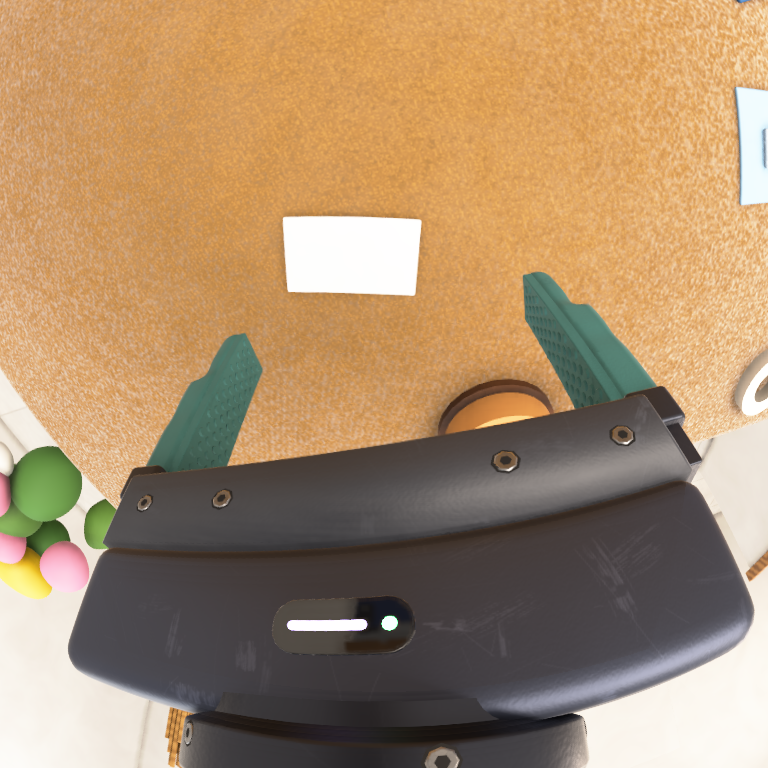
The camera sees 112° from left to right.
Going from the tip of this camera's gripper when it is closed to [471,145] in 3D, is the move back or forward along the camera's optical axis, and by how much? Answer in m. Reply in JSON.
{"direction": "forward", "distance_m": 0.055}

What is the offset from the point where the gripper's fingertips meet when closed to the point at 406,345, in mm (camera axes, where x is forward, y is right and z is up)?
(147, 17, 6)

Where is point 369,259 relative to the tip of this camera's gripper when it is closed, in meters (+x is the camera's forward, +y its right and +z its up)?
(0.101, -0.009, 0.059)

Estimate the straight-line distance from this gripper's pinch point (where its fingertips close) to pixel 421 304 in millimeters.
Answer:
132

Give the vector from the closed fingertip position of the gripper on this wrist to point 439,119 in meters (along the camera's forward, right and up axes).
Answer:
(0.045, 0.033, 0.134)

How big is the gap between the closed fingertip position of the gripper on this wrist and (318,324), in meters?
0.145

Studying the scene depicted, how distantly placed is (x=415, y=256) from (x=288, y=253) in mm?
85

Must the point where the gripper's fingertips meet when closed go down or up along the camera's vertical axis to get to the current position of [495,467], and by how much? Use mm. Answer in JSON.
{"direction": "down", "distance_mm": 37}

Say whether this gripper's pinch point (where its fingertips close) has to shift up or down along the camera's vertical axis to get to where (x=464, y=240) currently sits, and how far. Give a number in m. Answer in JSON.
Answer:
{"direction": "up", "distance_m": 0.072}

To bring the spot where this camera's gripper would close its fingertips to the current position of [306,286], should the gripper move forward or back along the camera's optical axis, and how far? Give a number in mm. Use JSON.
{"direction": "forward", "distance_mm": 113}

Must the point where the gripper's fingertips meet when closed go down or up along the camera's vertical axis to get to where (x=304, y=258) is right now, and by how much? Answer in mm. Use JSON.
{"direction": "up", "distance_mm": 61}

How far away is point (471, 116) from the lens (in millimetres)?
194

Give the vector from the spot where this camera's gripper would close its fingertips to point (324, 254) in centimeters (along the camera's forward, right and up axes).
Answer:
(9.8, -3.9, 6.2)

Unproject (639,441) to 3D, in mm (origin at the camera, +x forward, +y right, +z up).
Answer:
(54, 42, -9)

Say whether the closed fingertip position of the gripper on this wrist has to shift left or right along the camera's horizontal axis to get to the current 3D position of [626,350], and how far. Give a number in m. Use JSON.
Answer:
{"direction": "right", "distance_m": 0.065}

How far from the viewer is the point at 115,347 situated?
0.968ft

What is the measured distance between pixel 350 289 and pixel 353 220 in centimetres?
5.0

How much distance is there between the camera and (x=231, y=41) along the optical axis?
0.159 meters

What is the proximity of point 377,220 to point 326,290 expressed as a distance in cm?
6.1

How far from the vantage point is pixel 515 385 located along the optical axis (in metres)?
0.311
